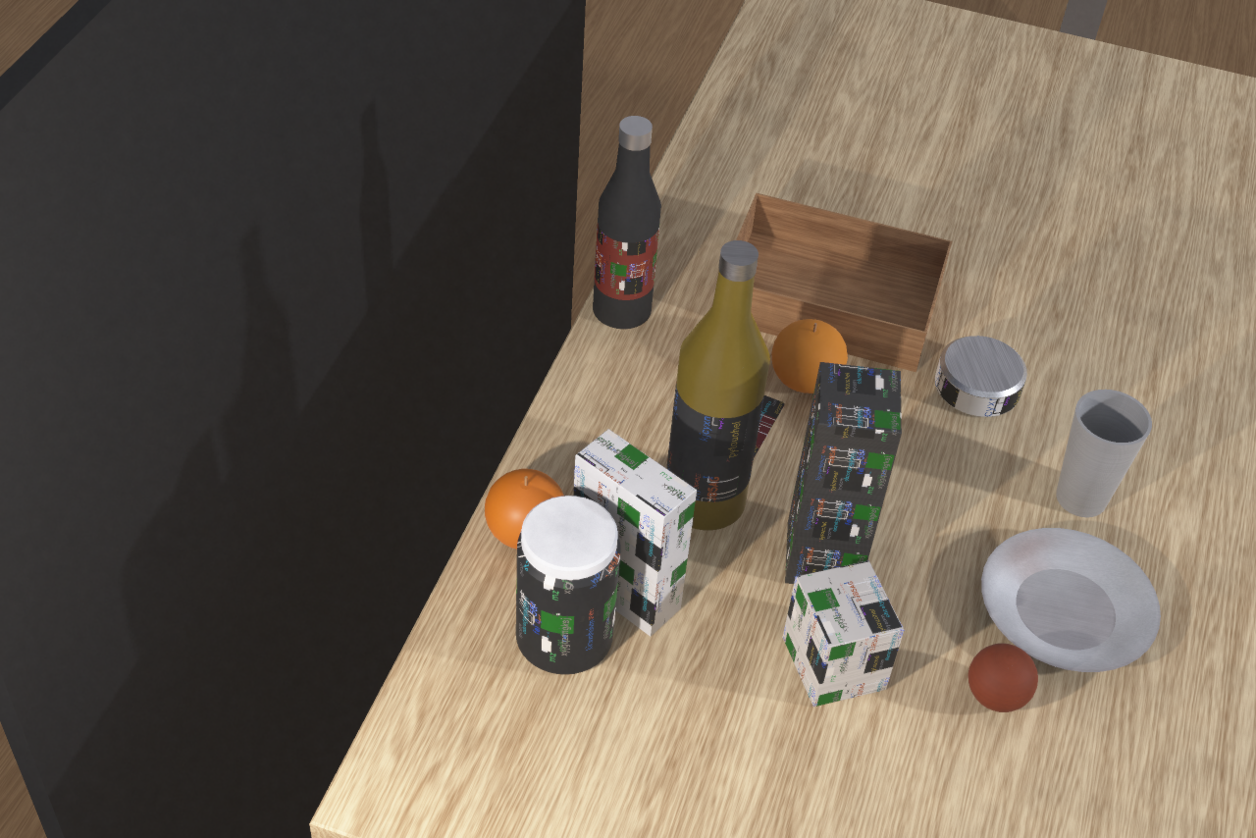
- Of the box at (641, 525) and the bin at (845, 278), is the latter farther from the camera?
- Yes.
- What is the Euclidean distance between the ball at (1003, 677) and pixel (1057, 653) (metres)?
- About 0.09 m.
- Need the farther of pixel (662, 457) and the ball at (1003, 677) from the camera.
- Pixel (662, 457).
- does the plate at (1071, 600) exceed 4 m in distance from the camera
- No.
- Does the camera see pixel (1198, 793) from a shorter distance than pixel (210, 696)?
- Yes.
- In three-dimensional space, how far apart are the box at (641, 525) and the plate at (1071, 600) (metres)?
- About 0.41 m.
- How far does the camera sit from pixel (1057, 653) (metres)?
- About 1.43 m.
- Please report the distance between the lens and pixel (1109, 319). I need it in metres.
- About 1.73 m.
